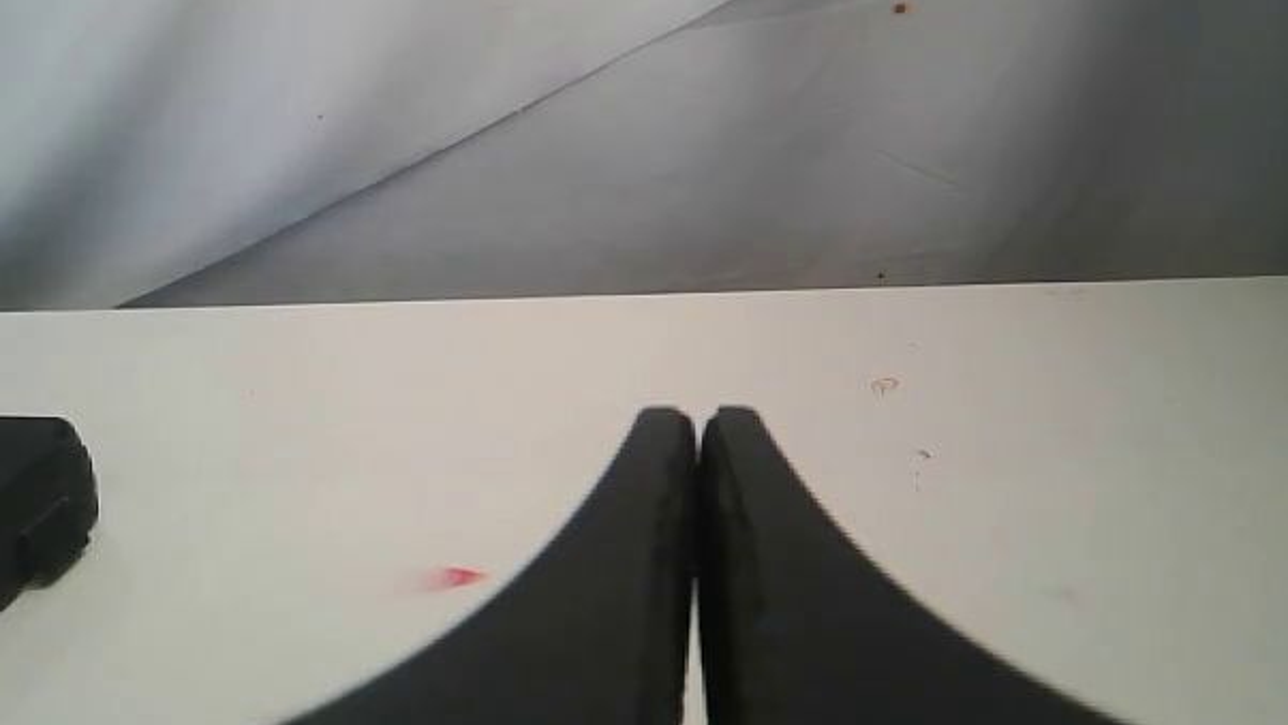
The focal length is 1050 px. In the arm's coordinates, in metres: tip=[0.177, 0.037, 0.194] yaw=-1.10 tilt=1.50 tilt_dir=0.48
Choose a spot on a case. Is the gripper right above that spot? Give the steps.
Case: at (41, 512)
Where the gripper would land: below the picture
Offset right in the picture ≈ -0.268 m
Offset up in the picture ≈ 0.251 m
Picture right, in the arm's axes = (cos(yaw), sin(yaw)) = (cos(-1.10), sin(-1.10)) = (0.454, -0.891)
Picture up, in the arm's axes = (-sin(yaw), cos(yaw)) = (0.891, 0.454)
Move = offset right * picture right + offset up * picture up = -0.268 * (0.454, -0.891) + 0.251 * (0.891, 0.454) = (0.102, 0.353) m
Target = tip + move = (0.177, 0.037) + (0.102, 0.353) = (0.279, 0.390) m
Distance to move = sqrt(0.102^2 + 0.353^2) = 0.367 m
Lined up (within 0.02 m)? 0.367 >= 0.02, so no
